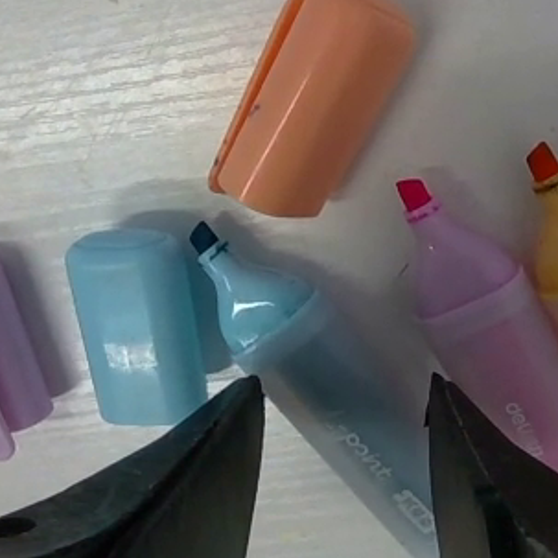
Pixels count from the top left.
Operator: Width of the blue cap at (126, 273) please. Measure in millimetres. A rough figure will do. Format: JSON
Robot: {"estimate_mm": 22}
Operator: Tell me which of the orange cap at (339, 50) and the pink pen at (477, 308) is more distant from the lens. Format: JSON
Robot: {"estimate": "pink pen"}
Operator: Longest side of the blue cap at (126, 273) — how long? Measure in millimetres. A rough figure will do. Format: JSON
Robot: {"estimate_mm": 41}
